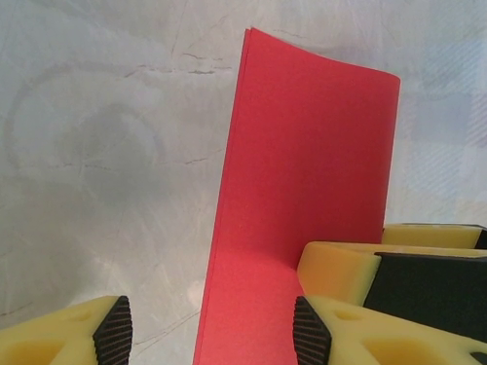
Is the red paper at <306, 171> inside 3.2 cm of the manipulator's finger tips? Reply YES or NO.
NO
